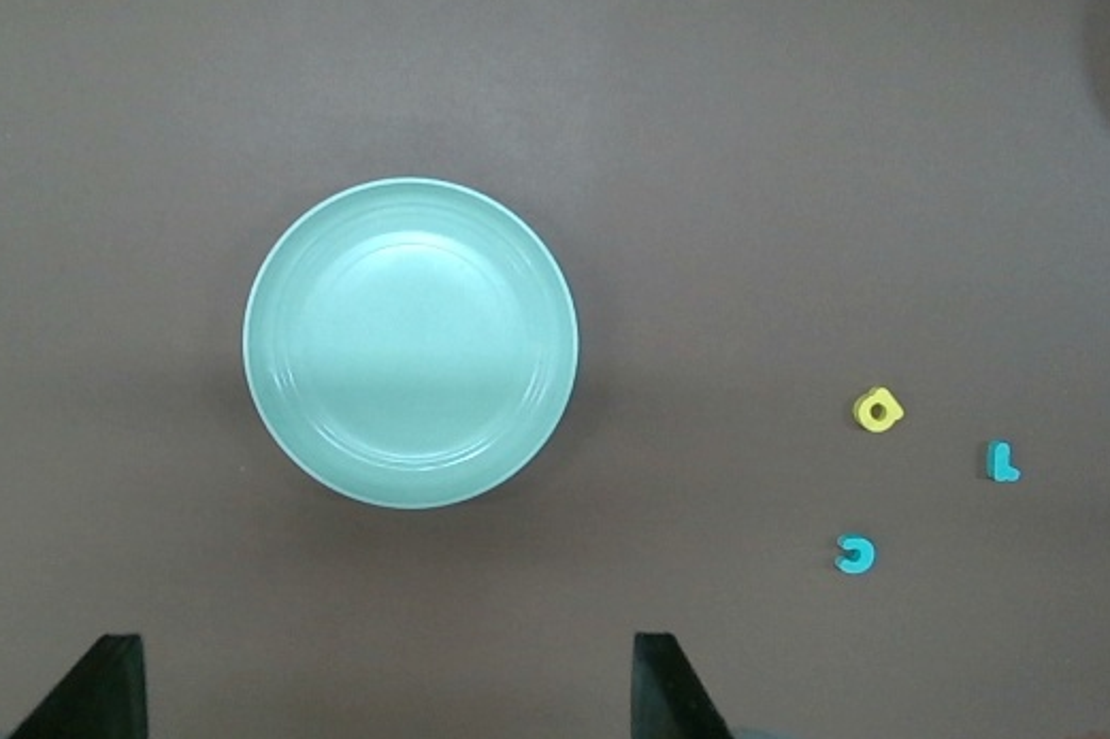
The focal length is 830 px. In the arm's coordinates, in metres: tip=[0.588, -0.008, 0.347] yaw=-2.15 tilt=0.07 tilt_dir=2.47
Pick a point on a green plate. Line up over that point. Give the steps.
Green plate: at (410, 331)
Spot straight below the gripper: (430, 352)
Error right in the picture: about -0.012 m
Error up in the picture: about 0.013 m
Picture right, in the arm's axes = (cos(yaw), sin(yaw)) = (cos(-2.15), sin(-2.15)) = (-0.547, -0.837)
Picture up, in the arm's axes = (-sin(yaw), cos(yaw)) = (0.837, -0.547)
Move = error right * picture right + error up * picture up = -0.012 * (-0.547, -0.837) + 0.013 * (0.837, -0.547) = (0.017, 0.003) m
Goal = tip + move = (0.588, -0.008) + (0.017, 0.003) = (0.605, -0.005) m
Length of the move = sqrt(0.017^2 + 0.003^2) = 0.017 m
Lined up before moving (within 0.02 m)? 0.017 < 0.02, so yes
